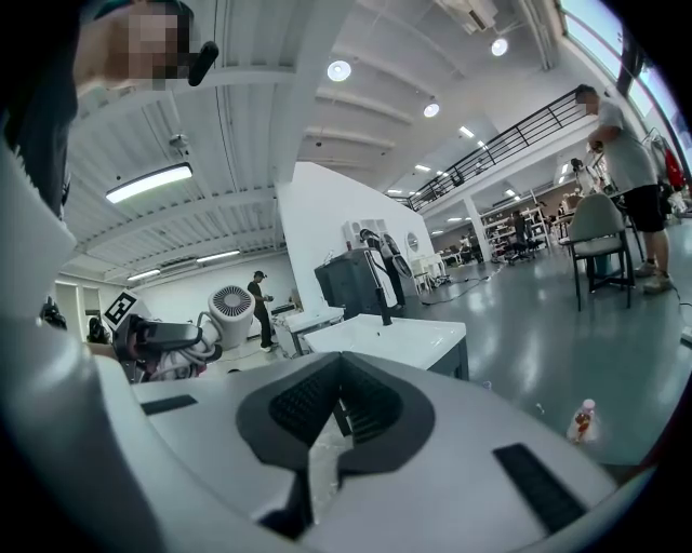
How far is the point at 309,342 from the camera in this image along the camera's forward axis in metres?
0.77

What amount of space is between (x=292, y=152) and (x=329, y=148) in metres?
5.25

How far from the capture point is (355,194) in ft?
11.99

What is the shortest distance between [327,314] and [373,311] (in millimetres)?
616

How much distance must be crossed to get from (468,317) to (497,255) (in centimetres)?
462.2

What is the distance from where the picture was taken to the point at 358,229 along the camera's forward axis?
3.28 metres

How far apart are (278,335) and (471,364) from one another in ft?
7.04

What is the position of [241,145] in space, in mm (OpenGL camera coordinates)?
(-1210, 1487, -1439)

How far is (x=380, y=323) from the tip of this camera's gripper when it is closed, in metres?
0.72

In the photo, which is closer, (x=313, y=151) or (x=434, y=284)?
(x=434, y=284)

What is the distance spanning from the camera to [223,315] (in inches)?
7.77

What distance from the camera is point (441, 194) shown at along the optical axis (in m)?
5.41

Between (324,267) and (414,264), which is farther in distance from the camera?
(414,264)

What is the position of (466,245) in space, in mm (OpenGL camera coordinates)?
(5379, 1170, -6252)

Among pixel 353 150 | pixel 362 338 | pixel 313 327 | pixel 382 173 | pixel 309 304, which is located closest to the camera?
pixel 362 338

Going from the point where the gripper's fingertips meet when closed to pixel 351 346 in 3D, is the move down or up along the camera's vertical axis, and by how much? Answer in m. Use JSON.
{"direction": "down", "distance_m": 0.229}

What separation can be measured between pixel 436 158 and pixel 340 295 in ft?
27.09

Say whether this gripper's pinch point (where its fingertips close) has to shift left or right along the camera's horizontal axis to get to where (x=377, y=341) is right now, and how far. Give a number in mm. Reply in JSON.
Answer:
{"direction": "right", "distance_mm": 126}

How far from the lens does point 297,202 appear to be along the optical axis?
2212 mm

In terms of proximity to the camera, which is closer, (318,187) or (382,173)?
(318,187)

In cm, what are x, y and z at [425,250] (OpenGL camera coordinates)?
(221.4, 60.9, -423.3)

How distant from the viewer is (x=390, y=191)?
823.1 cm

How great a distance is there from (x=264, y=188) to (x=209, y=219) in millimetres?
1352

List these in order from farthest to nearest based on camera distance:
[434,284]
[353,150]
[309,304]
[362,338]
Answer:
[353,150], [434,284], [309,304], [362,338]

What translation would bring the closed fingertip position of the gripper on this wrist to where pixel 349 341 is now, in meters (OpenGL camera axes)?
(0.026, -0.234, -0.535)

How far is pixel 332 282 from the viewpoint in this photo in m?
2.08

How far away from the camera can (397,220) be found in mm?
3999
